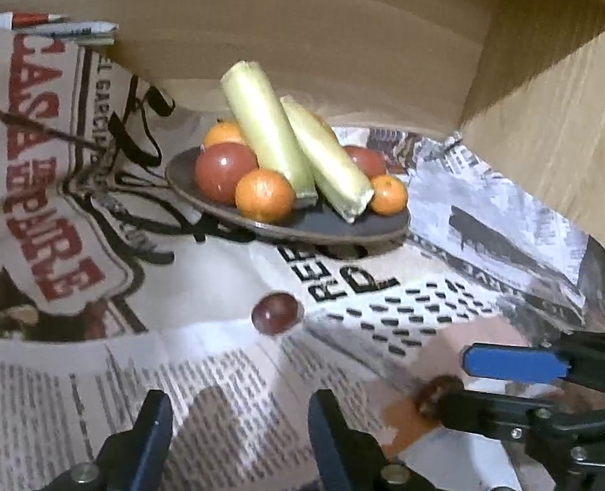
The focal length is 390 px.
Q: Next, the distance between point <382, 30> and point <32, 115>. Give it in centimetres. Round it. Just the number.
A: 40
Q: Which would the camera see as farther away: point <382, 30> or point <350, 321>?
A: point <382, 30>
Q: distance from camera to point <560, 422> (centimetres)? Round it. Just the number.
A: 11
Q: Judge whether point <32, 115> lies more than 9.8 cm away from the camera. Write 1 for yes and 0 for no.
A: 1
